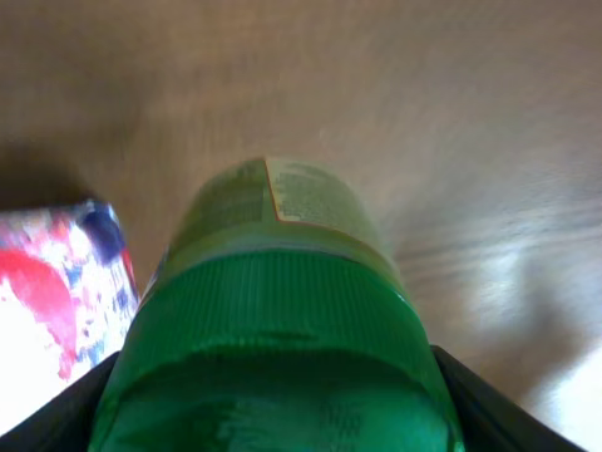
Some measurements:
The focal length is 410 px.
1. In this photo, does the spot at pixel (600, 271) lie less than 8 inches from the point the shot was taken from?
No.
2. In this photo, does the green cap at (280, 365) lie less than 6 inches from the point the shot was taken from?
Yes.
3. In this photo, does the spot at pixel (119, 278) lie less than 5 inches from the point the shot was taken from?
No.
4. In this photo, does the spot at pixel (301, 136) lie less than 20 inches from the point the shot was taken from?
Yes.
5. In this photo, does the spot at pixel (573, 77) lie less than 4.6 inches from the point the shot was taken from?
No.
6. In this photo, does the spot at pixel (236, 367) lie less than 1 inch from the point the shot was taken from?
No.
